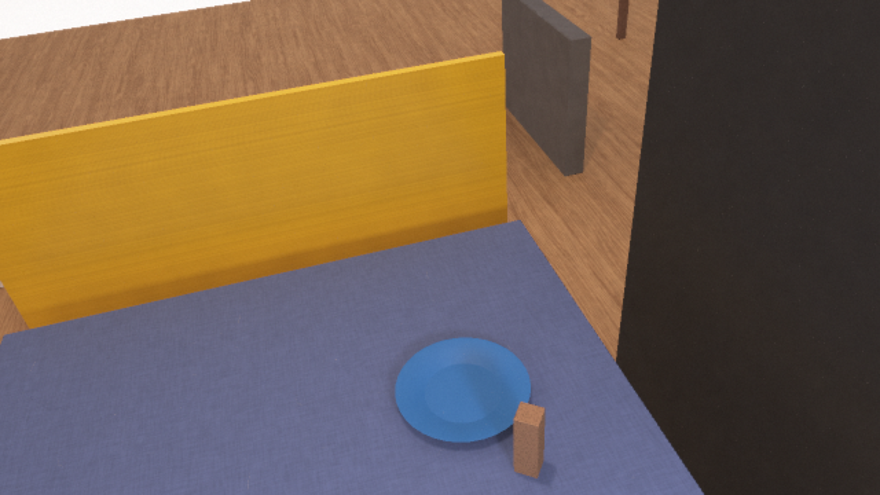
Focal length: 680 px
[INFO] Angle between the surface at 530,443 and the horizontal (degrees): 90 degrees
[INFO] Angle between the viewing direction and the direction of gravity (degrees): 53 degrees
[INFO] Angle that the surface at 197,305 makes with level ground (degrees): 0 degrees
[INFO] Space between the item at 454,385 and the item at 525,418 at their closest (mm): 34 millimetres
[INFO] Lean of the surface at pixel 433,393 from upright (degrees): 90 degrees
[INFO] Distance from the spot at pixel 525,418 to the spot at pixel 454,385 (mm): 209 millimetres
